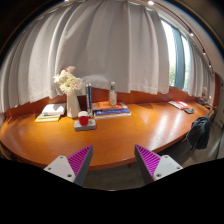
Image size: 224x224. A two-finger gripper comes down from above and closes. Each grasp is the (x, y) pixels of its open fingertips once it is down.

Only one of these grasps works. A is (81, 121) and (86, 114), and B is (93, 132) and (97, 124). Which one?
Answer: A

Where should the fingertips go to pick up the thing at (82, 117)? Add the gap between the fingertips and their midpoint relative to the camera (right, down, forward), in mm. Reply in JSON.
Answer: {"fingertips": [[77, 118], [89, 116]], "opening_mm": 74, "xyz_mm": [-172, 35, 505]}

